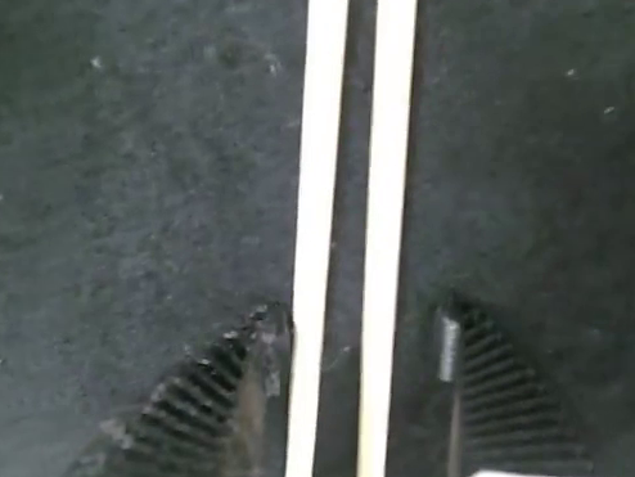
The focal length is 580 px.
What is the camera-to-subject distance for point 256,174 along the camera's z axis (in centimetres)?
10.6

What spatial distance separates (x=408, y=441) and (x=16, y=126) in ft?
0.333

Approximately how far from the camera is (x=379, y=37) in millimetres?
97

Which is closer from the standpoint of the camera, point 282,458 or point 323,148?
point 323,148

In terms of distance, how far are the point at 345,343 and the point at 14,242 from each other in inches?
2.60

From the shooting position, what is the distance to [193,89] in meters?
0.101

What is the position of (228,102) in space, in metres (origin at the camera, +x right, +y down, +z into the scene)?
(-0.015, -0.024, 0.101)

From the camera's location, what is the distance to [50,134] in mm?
103

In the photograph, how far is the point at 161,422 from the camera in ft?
0.306

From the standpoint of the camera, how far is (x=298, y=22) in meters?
0.097

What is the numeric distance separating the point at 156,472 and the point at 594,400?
0.096 metres

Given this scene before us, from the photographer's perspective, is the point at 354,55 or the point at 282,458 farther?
the point at 282,458

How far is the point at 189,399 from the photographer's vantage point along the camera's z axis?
97 mm

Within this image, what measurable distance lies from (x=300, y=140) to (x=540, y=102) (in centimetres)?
4.3

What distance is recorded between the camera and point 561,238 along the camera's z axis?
11.3cm

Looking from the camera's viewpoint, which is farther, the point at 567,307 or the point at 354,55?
the point at 567,307

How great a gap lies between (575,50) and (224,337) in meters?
0.083

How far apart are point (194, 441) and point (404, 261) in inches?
1.99

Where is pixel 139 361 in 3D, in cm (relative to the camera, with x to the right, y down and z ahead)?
(-3.6, 2.5, 12.0)

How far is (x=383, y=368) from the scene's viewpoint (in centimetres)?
12.2

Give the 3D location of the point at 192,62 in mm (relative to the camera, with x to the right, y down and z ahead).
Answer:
(-21, -30, 99)
